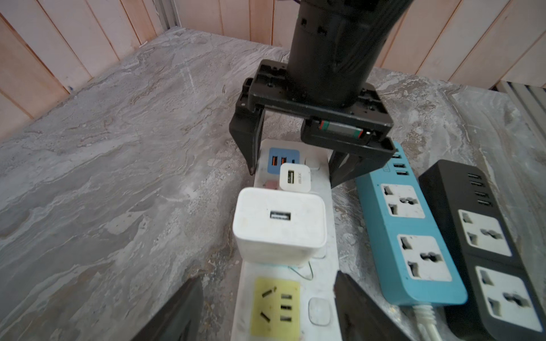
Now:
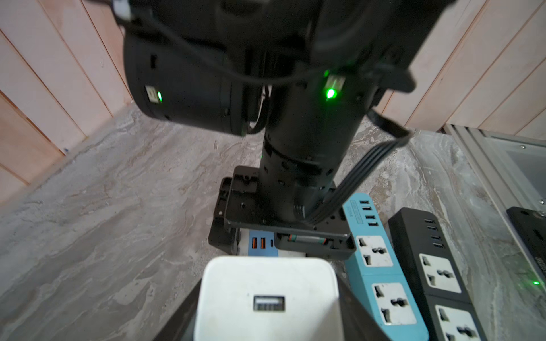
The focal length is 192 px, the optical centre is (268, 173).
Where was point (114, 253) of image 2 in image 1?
[109, 185]
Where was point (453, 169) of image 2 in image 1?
[506, 129]
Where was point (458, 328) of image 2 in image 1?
[505, 294]
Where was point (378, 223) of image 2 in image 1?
[408, 173]
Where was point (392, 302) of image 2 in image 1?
[422, 256]
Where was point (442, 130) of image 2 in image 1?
[494, 88]
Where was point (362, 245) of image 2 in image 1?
[387, 193]
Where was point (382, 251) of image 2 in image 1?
[412, 202]
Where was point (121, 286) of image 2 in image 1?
[113, 216]
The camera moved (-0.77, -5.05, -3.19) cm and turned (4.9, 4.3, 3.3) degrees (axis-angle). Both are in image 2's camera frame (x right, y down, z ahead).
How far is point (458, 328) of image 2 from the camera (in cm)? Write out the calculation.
Same point in image 1: (505, 294)
Lens distortion: small, but non-square pixels can throw off triangulation
Estimated depth ≈ 18.6 cm
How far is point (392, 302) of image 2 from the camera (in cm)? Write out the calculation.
Same point in image 1: (422, 256)
Lens distortion: small, but non-square pixels can throw off triangulation
Estimated depth ≈ 19.8 cm
